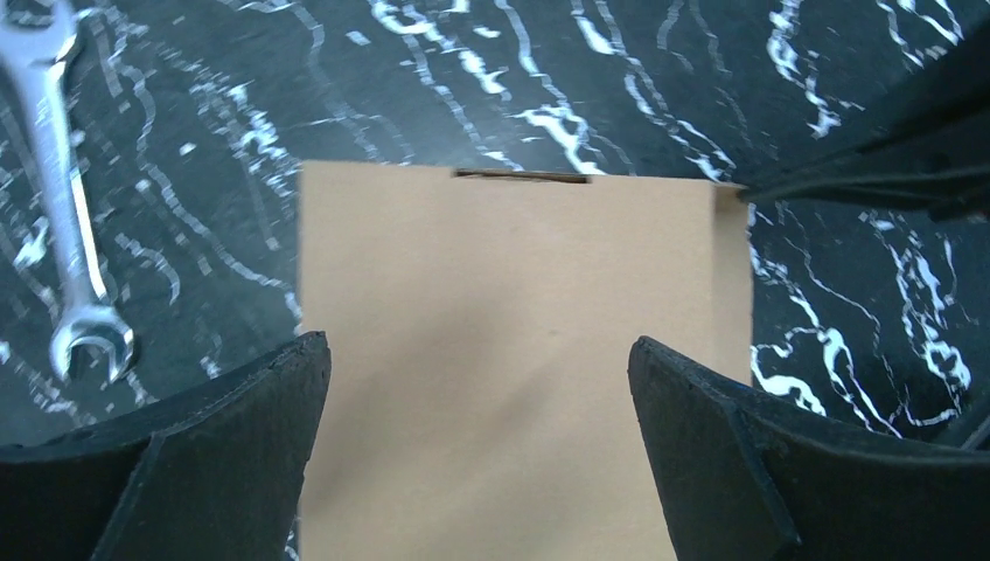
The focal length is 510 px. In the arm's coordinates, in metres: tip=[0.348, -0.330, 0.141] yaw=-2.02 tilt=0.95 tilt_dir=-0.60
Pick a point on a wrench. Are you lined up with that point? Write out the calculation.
Wrench: at (35, 47)
Spot straight below the gripper: (451, 337)
Gap right in the image ≈ -0.186 m
Gap up in the image ≈ 0.131 m
Image right, in the arm's axes = (cos(yaw), sin(yaw)) = (cos(-2.02), sin(-2.02)) = (-0.434, -0.901)
Image up, in the arm's axes = (-sin(yaw), cos(yaw)) = (0.901, -0.434)
Move = gap right × image right + gap up × image up = -0.186 × (-0.434, -0.901) + 0.131 × (0.901, -0.434) = (0.199, 0.111) m
Target = tip + move = (0.348, -0.330) + (0.199, 0.111) = (0.547, -0.219) m
Distance to move = √(0.199² + 0.111²) = 0.228 m
Lined up (within 0.02 m)? 0.228 ≥ 0.02, so no
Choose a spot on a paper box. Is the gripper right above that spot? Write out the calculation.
Paper box: at (489, 281)
Spot straight below the gripper: (451, 337)
Gap right in the image ≈ 0.017 m
Gap up in the image ≈ 0.023 m
Image right, in the arm's axes = (cos(yaw), sin(yaw)) = (cos(-2.02), sin(-2.02)) = (-0.434, -0.901)
Image up, in the arm's axes = (-sin(yaw), cos(yaw)) = (0.901, -0.434)
Move = gap right × image right + gap up × image up = 0.017 × (-0.434, -0.901) + 0.023 × (0.901, -0.434) = (0.013, -0.025) m
Target = tip + move = (0.348, -0.330) + (0.013, -0.025) = (0.361, -0.355) m
Distance to move = √(0.013² + (-0.025)²) = 0.028 m
Lined up (within 0.02 m)? 0.028 ≥ 0.02, so no
